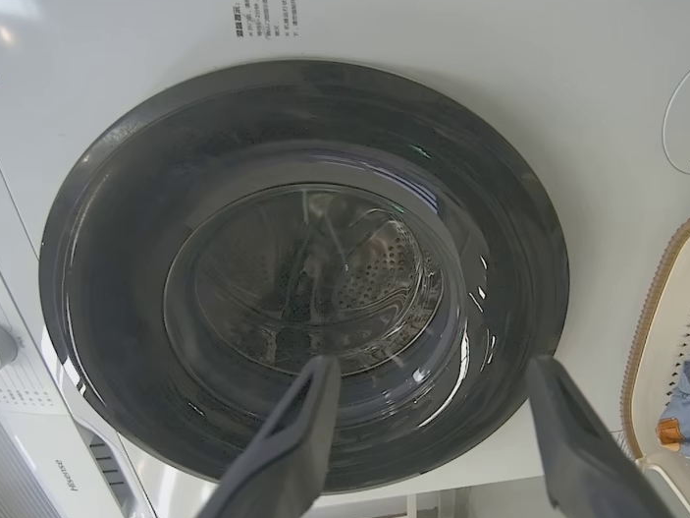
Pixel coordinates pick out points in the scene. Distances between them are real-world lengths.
Prompt: How much is the distance from the spot at x=106, y=367 to the spot at x=68, y=368?
Response: About 1.1 in

Prompt: Distance from camera: which is greater, the spot at x=121, y=350 or the spot at x=398, y=185?
Response: The spot at x=121, y=350

Prompt: whats closer to the camera the spot at x=70, y=351 or the spot at x=400, y=362
Response: The spot at x=70, y=351

Prompt: How far is the spot at x=216, y=260 from me, looking through this camera?
Response: About 18.2 in

Prompt: What's the depth to the spot at x=106, y=367?
Response: About 17.6 in

